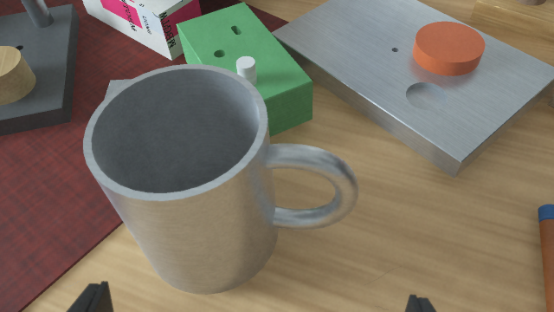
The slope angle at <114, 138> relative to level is 90°.
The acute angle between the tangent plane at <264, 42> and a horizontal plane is 0°.
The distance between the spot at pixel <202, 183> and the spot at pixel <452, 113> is 145 millimeters.
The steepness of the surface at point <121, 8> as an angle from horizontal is 90°.
